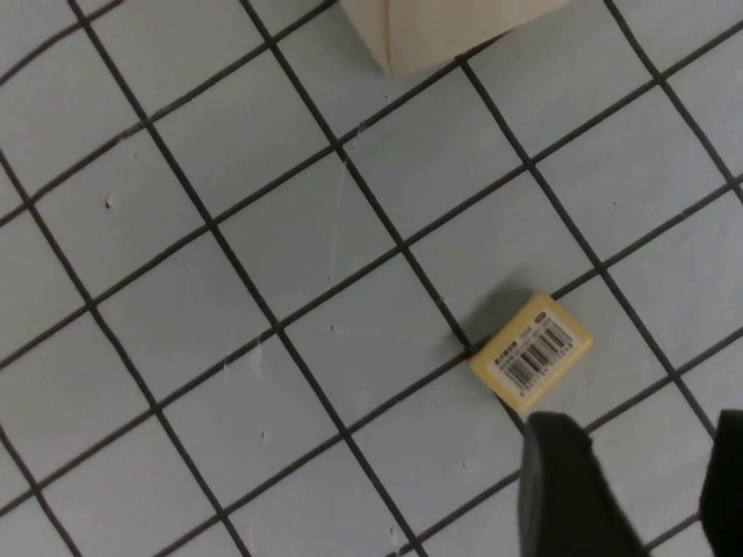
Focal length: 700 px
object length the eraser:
41mm
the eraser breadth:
28mm
